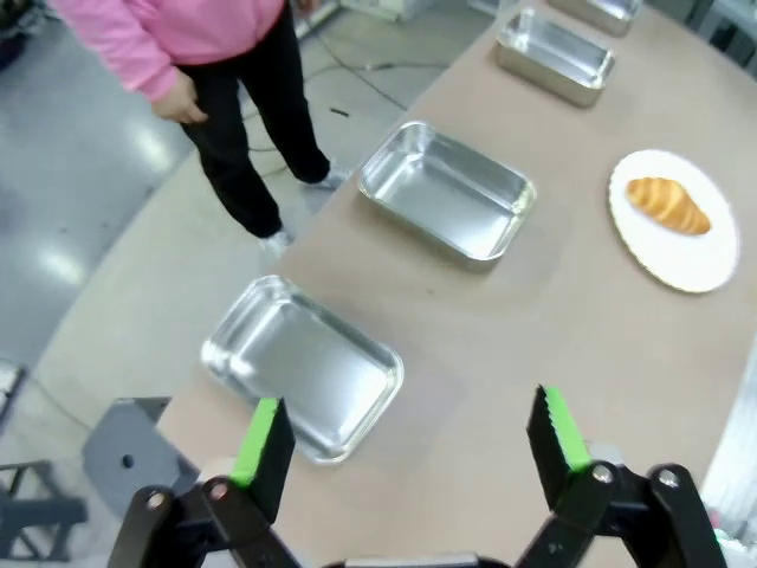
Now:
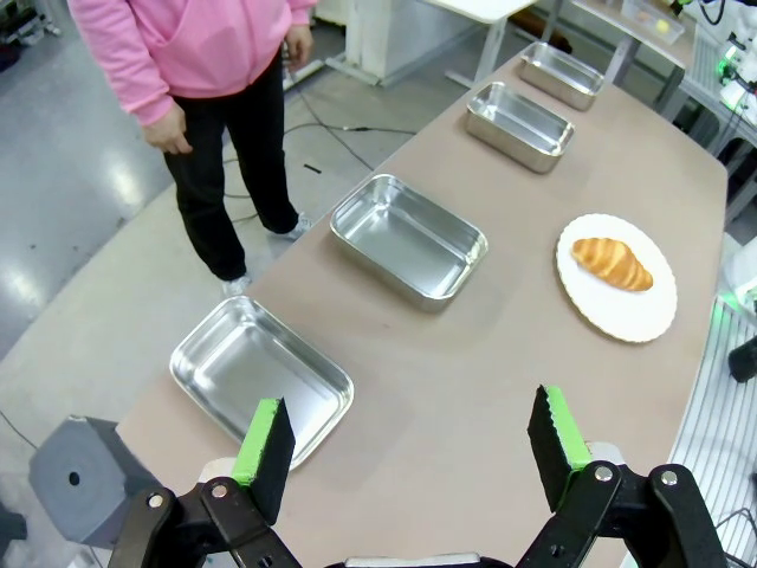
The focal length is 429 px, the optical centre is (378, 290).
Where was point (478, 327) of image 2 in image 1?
[530, 284]
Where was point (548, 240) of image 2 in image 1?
[599, 182]
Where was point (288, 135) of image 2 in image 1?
[308, 82]
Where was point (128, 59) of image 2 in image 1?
[120, 38]
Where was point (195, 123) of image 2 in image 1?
[206, 89]
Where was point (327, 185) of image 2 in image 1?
[356, 127]
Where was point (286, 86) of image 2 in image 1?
[301, 34]
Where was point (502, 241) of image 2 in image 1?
[551, 186]
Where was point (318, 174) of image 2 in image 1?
[346, 117]
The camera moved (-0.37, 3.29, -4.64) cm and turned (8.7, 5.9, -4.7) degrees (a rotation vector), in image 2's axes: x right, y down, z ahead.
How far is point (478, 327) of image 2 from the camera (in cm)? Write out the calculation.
Same point in image 1: (530, 284)
Lens distortion: small
With the camera's turn undone = (530, 284) rotated by (-8.7, -5.9, 4.7) degrees = (481, 359)
Parallax in y = 359 − 327 = 32 px
Pixels from centre = 359 − 290 = 69 px
Depth = (focal length × move down − pixels from centre × move ahead) ÷ parallax = (429 × 3.29 − 69 × (-4.64)) ÷ 32 = (1411.41 − (-320.16)) ÷ 32 = 1731.57 ÷ 32 = 54.1 cm
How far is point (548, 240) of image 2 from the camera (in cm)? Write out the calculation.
Same point in image 1: (599, 182)
Lens distortion: too large to triangulate
Depth ≈ 61.4 cm
